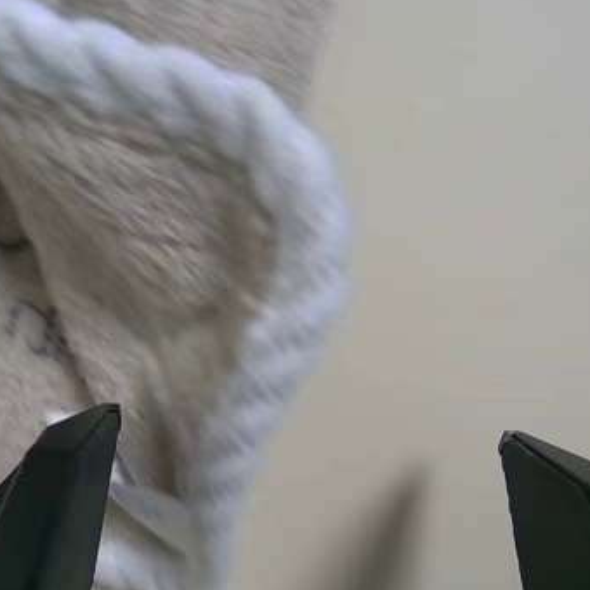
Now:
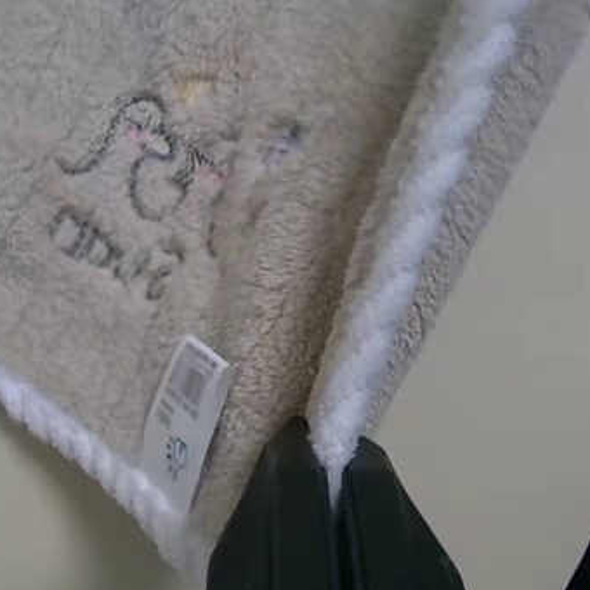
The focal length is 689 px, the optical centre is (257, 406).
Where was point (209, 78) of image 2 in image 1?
moved
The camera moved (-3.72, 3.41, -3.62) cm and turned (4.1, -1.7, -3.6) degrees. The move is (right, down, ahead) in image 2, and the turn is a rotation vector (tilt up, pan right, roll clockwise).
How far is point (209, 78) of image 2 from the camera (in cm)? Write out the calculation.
In image 1: it moved, so can't triangulate
Estimated depth ~ 17.8 cm
